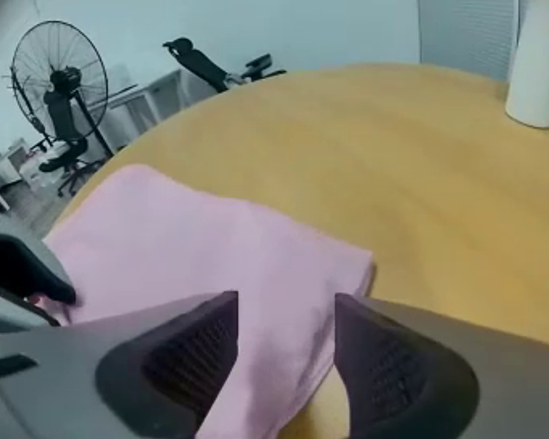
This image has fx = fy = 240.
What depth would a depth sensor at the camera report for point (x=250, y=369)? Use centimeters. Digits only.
15.7
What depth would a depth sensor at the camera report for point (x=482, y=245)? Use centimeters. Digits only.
17.3
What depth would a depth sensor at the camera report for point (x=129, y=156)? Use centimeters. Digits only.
50.9
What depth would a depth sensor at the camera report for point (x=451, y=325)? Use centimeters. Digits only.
6.5
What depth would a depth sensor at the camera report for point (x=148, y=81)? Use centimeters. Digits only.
188.4
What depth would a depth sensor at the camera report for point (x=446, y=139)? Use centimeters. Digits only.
27.9
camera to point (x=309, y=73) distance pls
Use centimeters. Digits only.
66.5
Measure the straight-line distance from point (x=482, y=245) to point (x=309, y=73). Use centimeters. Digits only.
69.6
